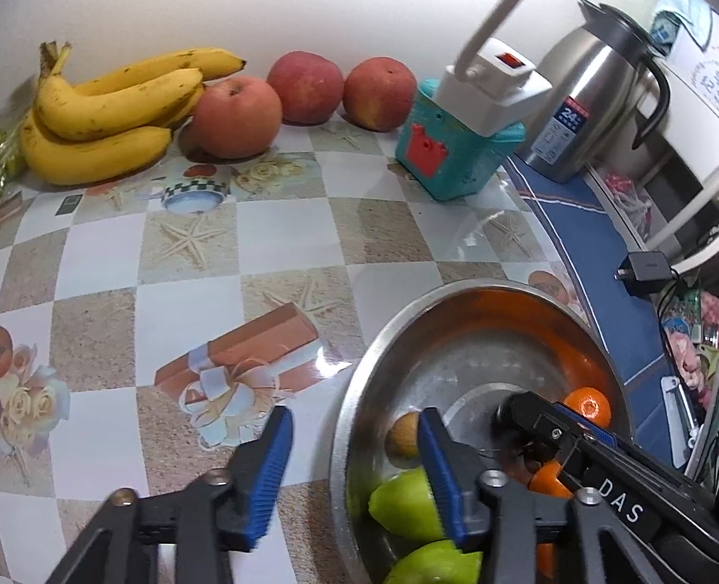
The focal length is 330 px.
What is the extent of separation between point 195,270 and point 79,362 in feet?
0.304

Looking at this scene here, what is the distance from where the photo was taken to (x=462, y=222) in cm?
27.0

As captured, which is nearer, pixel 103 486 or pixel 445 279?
pixel 103 486

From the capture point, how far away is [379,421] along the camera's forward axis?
0.162 meters

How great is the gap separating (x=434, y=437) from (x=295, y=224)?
16.9 centimetres

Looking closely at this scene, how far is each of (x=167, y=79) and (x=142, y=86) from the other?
20mm

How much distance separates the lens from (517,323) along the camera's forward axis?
213 millimetres

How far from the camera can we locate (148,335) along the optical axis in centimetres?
15.8

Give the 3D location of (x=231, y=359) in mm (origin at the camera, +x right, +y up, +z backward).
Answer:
(-68, -35, -166)

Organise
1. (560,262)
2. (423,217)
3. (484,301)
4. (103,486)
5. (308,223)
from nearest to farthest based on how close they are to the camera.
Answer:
(103,486) < (484,301) < (308,223) < (423,217) < (560,262)

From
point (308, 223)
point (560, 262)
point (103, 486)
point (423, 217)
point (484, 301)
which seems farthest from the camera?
point (560, 262)

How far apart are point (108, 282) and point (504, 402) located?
0.870 feet

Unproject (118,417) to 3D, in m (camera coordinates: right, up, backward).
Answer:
(-0.128, -0.063, -0.133)

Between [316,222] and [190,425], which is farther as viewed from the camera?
[316,222]

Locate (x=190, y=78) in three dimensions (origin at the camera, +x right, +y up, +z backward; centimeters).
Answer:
(-13.0, 17.3, -19.8)

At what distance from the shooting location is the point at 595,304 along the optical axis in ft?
0.900

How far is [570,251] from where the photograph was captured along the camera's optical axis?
302mm

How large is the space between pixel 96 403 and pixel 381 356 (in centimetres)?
15.8

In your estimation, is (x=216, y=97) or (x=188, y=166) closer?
(x=216, y=97)

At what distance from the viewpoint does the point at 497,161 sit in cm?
25.3

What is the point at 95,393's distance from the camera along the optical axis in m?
0.134

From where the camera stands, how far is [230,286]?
7.31 inches

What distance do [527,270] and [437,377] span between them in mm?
142
